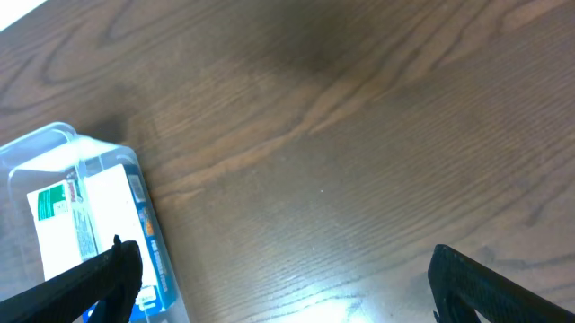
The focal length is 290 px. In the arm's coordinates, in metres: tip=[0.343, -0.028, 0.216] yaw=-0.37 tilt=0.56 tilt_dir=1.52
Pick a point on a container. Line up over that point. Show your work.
Container: pixel (55, 155)
Going straight down, the gripper lands at: (326, 213)
Offset right in the image ≈ -0.300 m
Offset up in the image ≈ 0.063 m
Image right, in the arm's axes = (cos(yaw), sin(yaw)) = (cos(-0.37), sin(-0.37)) = (0.932, -0.362)
Image up, in the arm's axes = (-sin(yaw), cos(yaw)) = (0.362, 0.932)
Move = offset right × image right + offset up × image up = -0.300 × (0.932, -0.362) + 0.063 × (0.362, 0.932) = (-0.257, 0.167) m
New position = tip + move = (0.343, -0.028) + (-0.257, 0.167) = (0.086, 0.139) m
Distance to move = √((-0.257)² + 0.167²) = 0.306 m
Lined up before the move (within 0.02 m)? 0.306 ≥ 0.02, so no
